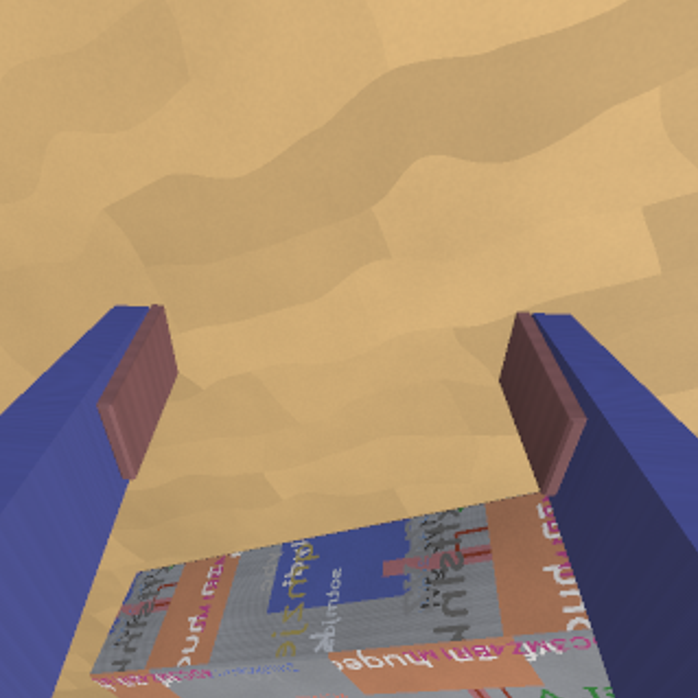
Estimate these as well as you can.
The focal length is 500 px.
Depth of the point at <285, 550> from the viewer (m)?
0.158
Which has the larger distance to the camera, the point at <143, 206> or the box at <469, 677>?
box at <469, 677>
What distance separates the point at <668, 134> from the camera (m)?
0.079
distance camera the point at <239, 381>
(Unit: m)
0.122
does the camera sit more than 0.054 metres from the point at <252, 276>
yes
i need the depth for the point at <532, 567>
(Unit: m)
0.120
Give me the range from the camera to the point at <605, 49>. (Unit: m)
0.072
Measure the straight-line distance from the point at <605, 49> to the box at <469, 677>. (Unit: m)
0.128
